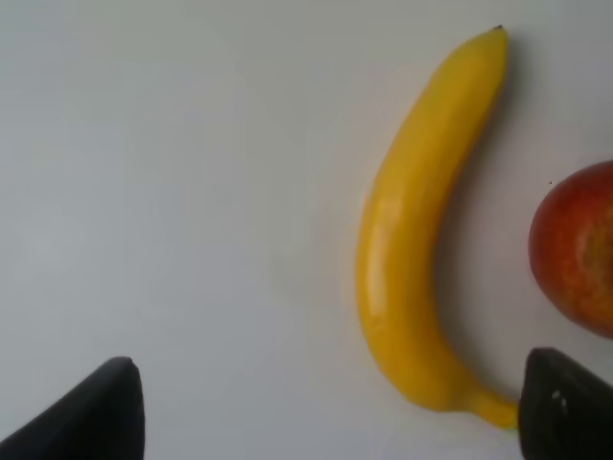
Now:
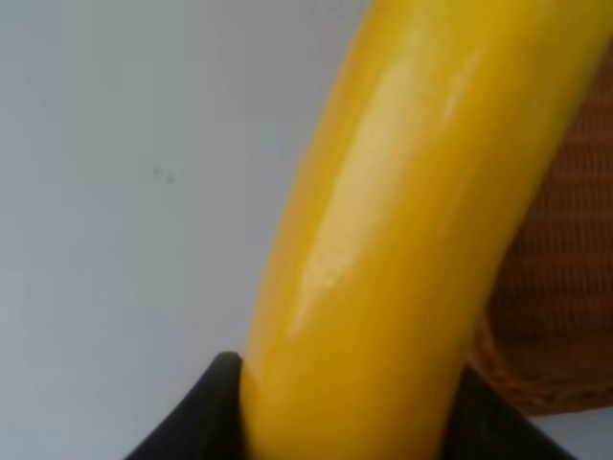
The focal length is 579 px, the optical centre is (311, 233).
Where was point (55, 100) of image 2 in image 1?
out of view
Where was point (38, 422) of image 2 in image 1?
[287, 222]
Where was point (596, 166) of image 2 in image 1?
out of view
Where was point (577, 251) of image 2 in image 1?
out of view
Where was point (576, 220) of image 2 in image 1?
out of view
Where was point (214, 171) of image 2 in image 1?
out of view
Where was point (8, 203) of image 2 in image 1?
[255, 18]
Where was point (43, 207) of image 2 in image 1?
[286, 22]
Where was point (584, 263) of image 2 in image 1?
out of view
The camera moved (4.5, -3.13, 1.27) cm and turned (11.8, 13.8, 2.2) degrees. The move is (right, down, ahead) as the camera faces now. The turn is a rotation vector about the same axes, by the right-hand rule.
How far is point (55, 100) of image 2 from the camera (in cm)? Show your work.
In image 1: out of view, so can't triangulate
Estimated depth ≈ 30.7 cm
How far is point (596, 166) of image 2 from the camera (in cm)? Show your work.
In image 1: out of view, so can't triangulate
Estimated depth ≈ 34.3 cm
